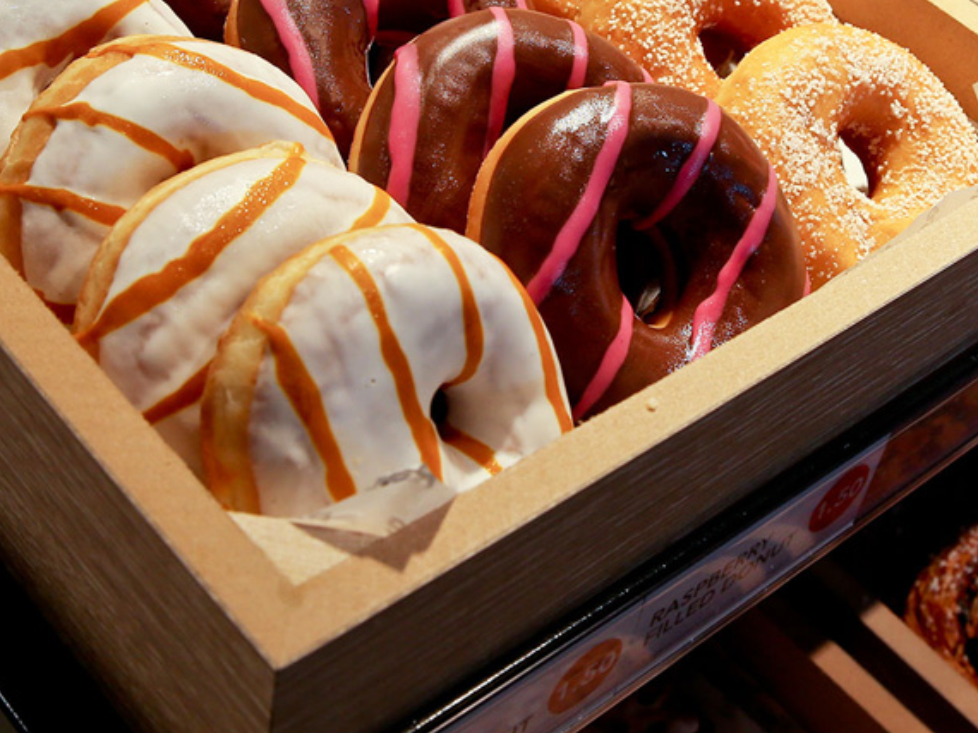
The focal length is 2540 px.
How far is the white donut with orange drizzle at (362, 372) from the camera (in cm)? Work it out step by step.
Edge pixels: (200, 419), (572, 416)
Real size ≈ 9.8 cm
Apparent size = √((572 - 200)² + (419 - 416)²) = 372 px
Depth = focal length · real size / apparent size = 2540 · 9.8 / 372 = 66.9 cm
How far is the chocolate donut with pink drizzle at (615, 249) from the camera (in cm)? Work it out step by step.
Edge pixels: (550, 98), (702, 357)
Real size ≈ 8.8 cm
Apparent size = √((702 - 550)² + (357 - 98)²) = 300 px
Depth = focal length · real size / apparent size = 2540 · 8.8 / 300 = 74.5 cm
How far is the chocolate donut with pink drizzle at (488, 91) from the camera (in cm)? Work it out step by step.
Edge pixels: (376, 185), (577, 23)
Real size ≈ 7.6 cm
Apparent size = √((577 - 376)² + (185 - 23)²) = 258 px
Depth = focal length · real size / apparent size = 2540 · 7.6 / 258 = 74.8 cm
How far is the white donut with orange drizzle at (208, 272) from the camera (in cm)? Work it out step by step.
Edge pixels: (355, 176), (146, 420)
Real size ≈ 8.6 cm
Apparent size = √((355 - 146)² + (420 - 176)²) = 321 px
Depth = focal length · real size / apparent size = 2540 · 8.6 / 321 = 68.0 cm
